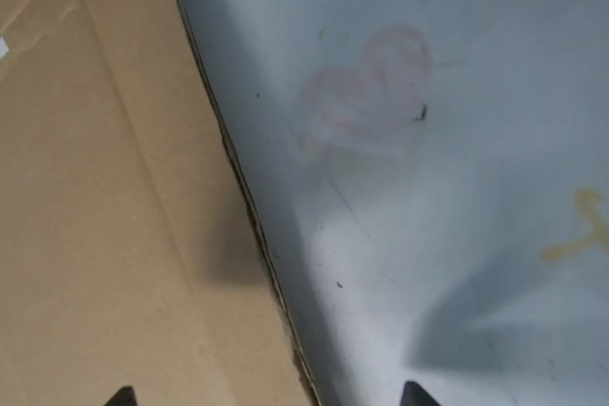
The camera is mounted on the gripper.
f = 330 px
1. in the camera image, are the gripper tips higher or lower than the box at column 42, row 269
lower
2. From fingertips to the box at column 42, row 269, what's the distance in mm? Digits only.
145
